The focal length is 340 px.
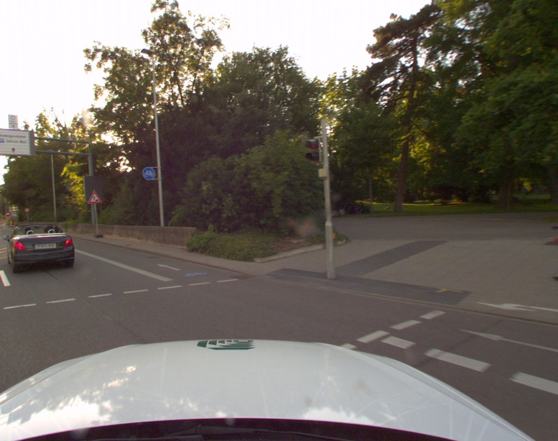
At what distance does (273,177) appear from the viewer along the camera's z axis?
13000 millimetres

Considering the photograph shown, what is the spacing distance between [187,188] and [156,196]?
3477 millimetres

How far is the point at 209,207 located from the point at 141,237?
18.0 ft

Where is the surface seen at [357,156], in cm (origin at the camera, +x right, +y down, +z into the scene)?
(606, -512, 2920)

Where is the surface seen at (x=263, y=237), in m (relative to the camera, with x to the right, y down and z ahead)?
(-0.63, 0.59, 12.40)

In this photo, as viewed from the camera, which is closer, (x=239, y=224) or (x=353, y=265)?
(x=353, y=265)

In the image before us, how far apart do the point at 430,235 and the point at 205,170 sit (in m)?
9.31

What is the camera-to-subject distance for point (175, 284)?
7.56m

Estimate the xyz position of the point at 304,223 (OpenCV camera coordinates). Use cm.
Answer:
(85, 11, 1329)

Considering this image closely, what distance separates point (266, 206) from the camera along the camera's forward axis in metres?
13.1

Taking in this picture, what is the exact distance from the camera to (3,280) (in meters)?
8.01

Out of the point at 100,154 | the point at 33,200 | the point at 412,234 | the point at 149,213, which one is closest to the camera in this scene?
the point at 412,234

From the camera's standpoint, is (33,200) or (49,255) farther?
(33,200)

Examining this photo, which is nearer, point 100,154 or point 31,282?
point 31,282

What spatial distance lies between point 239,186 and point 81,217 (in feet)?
83.8

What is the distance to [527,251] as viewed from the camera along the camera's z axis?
33.9ft

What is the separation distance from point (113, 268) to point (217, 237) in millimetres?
3694

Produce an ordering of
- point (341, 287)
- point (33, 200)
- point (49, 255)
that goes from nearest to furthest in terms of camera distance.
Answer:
point (341, 287) < point (49, 255) < point (33, 200)

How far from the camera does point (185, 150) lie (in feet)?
56.1

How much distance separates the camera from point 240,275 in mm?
8856

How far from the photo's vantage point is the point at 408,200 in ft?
252

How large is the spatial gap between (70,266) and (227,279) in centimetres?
518

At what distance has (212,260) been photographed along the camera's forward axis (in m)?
10.6
